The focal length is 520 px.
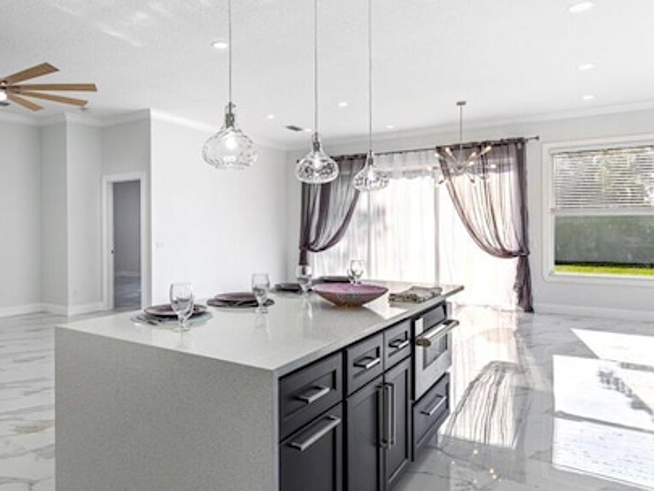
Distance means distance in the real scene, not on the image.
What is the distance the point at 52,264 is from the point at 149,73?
3549 mm

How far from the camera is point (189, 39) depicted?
439cm

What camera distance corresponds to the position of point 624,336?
6.22 meters

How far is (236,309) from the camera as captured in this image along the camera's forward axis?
7.89 feet

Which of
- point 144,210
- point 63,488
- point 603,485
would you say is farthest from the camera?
point 144,210

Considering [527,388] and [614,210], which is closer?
[527,388]

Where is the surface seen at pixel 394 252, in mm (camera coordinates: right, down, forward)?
(1077, 129, 8780)

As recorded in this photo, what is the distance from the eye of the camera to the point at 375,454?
6.91 ft

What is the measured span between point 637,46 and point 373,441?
4697mm

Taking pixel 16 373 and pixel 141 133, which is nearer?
pixel 16 373

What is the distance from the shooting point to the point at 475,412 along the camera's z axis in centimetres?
359

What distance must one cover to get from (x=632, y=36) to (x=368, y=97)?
2.60m

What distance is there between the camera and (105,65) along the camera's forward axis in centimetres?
495

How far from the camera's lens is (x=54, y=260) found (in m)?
7.15

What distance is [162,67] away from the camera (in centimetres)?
507

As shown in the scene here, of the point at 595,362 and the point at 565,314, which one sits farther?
the point at 565,314

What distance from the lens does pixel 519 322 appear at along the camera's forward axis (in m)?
7.09

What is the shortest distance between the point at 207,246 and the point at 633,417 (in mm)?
5848

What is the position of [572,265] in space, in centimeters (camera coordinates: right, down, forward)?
(339, 30, 781)

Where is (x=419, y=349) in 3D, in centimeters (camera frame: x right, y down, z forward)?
(44, 51, 259)

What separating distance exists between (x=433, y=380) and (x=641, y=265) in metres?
5.78

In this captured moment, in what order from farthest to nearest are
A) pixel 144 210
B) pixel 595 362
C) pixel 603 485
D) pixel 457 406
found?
pixel 144 210 > pixel 595 362 > pixel 457 406 > pixel 603 485

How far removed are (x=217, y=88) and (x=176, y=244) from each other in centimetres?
243
